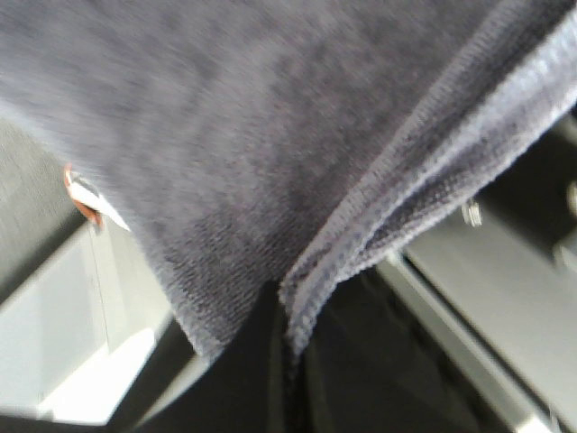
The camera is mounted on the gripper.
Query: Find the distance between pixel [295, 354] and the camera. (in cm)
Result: Roughly 9.0 cm
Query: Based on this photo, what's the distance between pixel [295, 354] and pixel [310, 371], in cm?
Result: Roughly 1.4 cm
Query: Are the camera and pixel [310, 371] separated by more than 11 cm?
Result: Nope
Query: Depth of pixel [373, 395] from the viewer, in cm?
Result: Roughly 6.8 cm
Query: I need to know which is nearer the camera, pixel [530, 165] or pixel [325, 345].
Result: Pixel [325, 345]
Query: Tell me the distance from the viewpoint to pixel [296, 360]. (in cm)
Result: Roughly 8.9 cm
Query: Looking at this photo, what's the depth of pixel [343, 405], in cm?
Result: Roughly 6.5 cm
